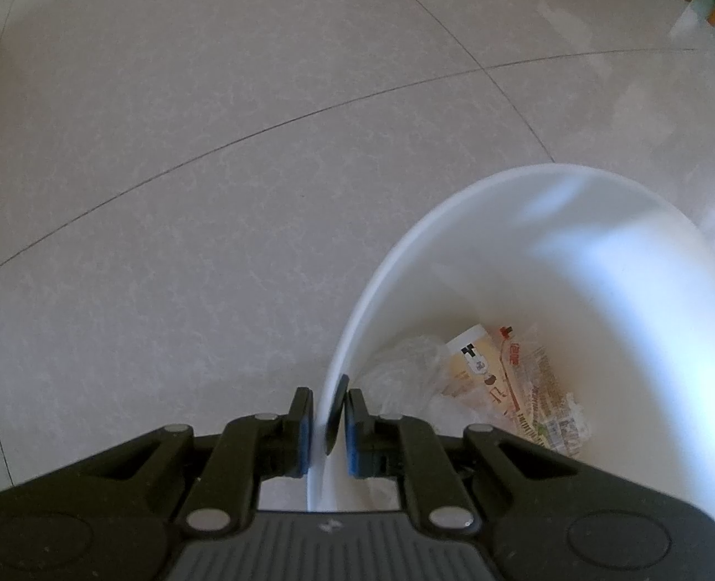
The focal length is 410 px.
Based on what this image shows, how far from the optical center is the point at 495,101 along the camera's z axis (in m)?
0.46

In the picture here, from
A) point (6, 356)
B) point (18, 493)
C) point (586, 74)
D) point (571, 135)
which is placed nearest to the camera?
point (18, 493)

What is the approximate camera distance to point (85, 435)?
1.045ft

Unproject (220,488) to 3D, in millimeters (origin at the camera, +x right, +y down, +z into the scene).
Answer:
(-25, 36, 67)

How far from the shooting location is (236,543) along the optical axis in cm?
5.4

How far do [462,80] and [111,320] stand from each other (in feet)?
1.61

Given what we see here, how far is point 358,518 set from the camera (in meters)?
0.06

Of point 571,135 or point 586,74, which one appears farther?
point 586,74

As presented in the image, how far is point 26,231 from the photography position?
37.2 centimetres

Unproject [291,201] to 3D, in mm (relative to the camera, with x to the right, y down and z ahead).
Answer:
(-65, -88, 400)

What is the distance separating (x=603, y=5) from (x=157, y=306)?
0.96 m

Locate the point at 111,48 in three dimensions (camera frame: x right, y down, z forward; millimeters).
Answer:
(-360, -371, 460)

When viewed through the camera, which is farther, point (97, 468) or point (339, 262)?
point (339, 262)

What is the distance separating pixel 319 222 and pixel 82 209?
27.1 cm

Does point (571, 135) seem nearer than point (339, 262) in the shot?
No

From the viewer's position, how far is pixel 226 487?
0.07m

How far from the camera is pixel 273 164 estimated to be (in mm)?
411

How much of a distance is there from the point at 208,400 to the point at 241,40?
0.45 metres

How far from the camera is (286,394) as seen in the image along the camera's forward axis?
1.139 feet

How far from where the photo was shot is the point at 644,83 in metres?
0.52

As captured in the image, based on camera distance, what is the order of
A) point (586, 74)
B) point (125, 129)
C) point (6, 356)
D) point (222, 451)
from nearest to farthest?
point (222, 451) → point (6, 356) → point (125, 129) → point (586, 74)

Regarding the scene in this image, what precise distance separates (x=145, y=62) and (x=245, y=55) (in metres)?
0.15

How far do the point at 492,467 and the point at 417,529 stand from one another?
0.03 metres
